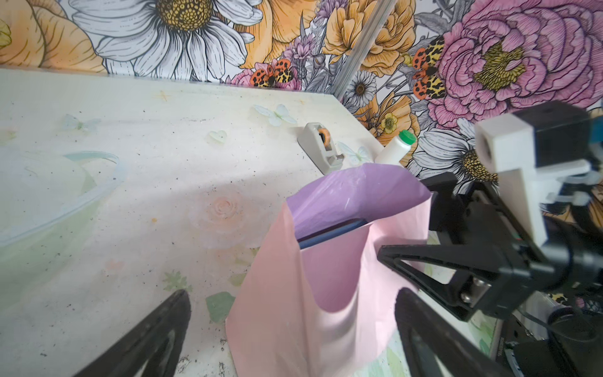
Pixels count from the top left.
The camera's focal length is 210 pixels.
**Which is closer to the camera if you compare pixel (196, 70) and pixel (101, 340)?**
pixel (101, 340)

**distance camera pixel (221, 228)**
approx. 296 mm

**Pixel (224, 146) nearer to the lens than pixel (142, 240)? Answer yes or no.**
no

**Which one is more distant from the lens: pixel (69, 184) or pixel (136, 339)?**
pixel (69, 184)

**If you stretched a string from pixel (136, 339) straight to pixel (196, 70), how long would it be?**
approx. 571 mm

